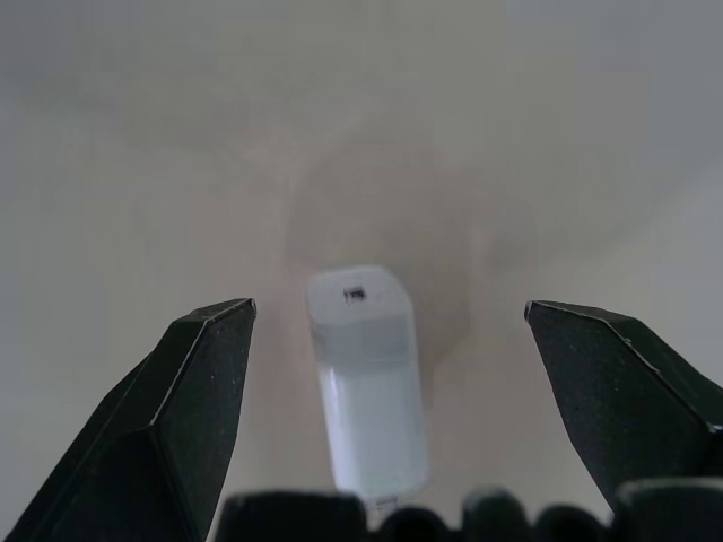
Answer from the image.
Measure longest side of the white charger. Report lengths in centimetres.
6.0 cm
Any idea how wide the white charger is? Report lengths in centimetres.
2.5 cm
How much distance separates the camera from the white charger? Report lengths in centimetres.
10.8 cm
